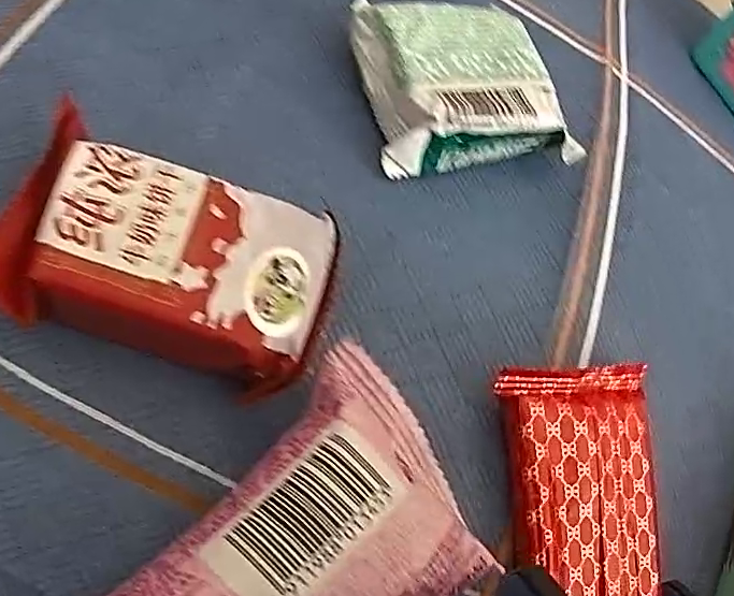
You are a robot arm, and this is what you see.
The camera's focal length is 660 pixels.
1. What is the depth value of the spot at (388,362)?
174 mm
2. Quick sanity check: the spot at (670,9) more than 700 mm out from the camera?
no
3. How far does the spot at (666,498) lie from the point of view of this shot?
196 mm
4. Would you say the spot at (149,54) is behind the spot at (288,308), depth-wise, from the camera's view?
yes
5. Tell me the distance between the spot at (149,54) and the spot at (288,308).
99 mm
6. Give the depth of the spot at (634,495) relative to the camera.
175 mm
7. The spot at (360,192) is less than 100 mm from camera, true?
no
8. Distance of the spot at (360,192) relative to the spot at (634,495)?
118 mm
